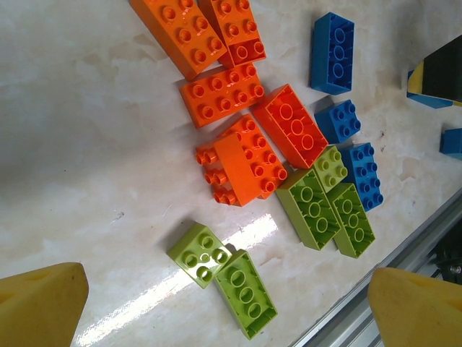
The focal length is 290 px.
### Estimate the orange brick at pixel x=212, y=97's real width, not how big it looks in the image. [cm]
Approximately 3.1 centimetres.

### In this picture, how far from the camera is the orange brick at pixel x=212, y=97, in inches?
The depth is 8.2 inches.

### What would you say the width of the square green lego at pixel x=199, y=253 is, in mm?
The square green lego at pixel x=199, y=253: about 35 millimetres.

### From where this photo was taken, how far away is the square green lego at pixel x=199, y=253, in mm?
Depth: 194 millimetres.

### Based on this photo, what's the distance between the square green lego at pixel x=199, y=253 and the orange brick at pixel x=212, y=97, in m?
Straight line: 0.111 metres.

